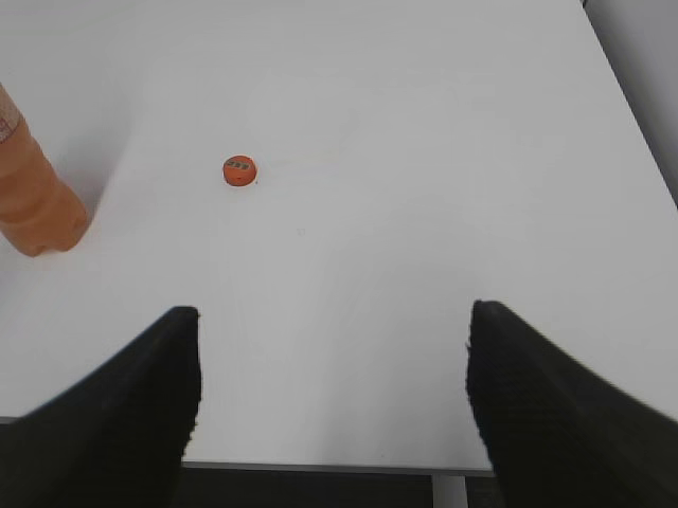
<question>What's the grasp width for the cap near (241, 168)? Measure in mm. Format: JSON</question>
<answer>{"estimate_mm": 31}</answer>
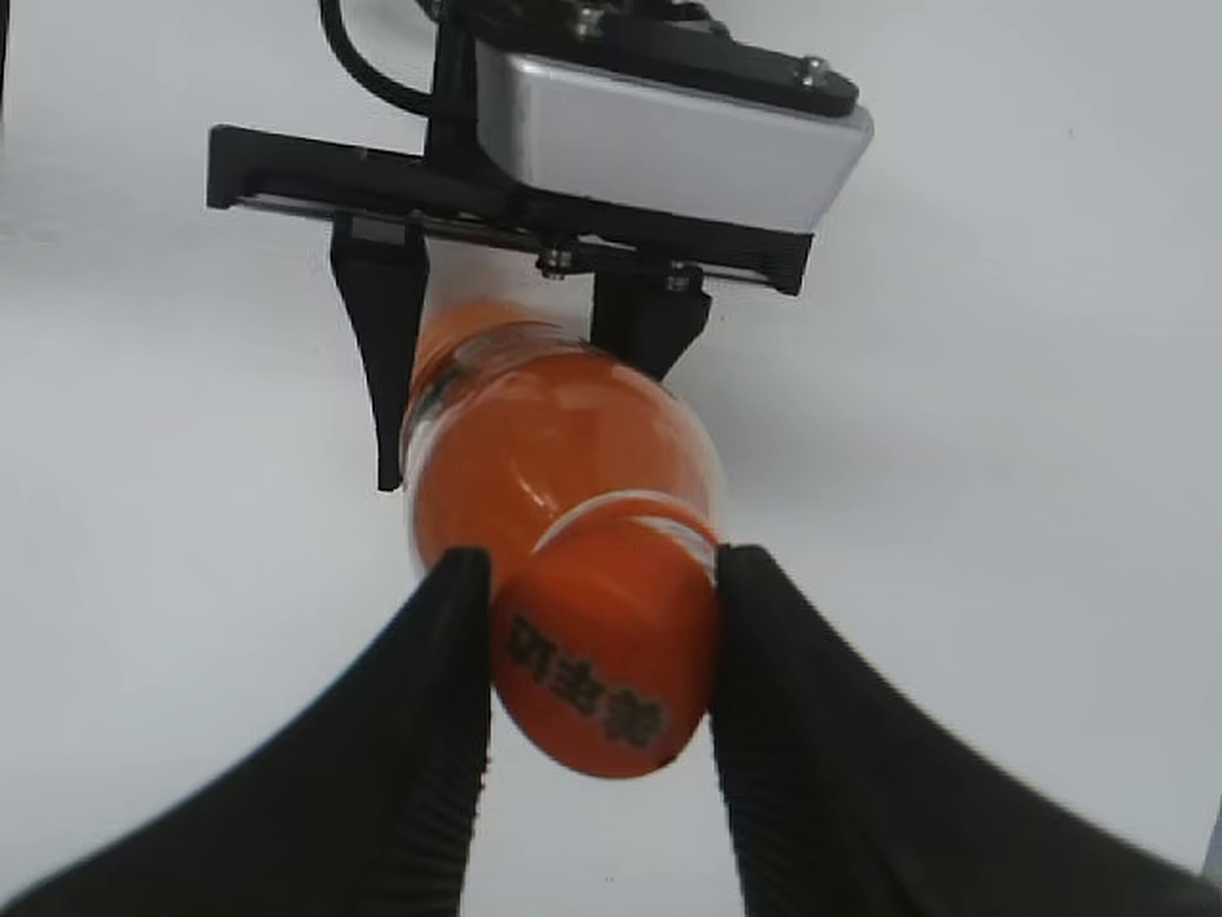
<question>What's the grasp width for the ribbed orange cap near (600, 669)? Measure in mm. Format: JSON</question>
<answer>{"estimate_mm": 26}</answer>
